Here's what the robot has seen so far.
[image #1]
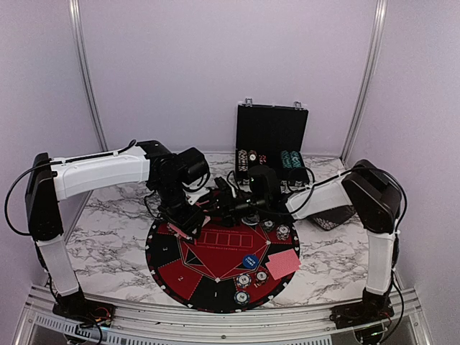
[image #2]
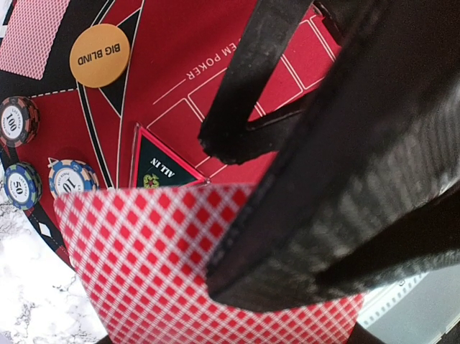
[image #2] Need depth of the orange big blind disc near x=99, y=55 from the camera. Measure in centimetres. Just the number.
14.1
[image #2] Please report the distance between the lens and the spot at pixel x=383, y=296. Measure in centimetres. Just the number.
26.4
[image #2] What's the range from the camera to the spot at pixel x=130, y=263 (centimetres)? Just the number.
4.0
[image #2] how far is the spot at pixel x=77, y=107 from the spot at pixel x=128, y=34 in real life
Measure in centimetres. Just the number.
6.6
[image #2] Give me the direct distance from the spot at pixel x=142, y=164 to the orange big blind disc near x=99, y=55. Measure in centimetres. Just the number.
8.8
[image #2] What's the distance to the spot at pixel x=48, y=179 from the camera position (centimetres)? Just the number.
16.4
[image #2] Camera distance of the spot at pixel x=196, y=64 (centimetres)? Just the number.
15.6
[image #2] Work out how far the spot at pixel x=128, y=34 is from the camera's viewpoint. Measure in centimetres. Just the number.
14.3
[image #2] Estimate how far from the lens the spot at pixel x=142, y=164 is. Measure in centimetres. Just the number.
16.7
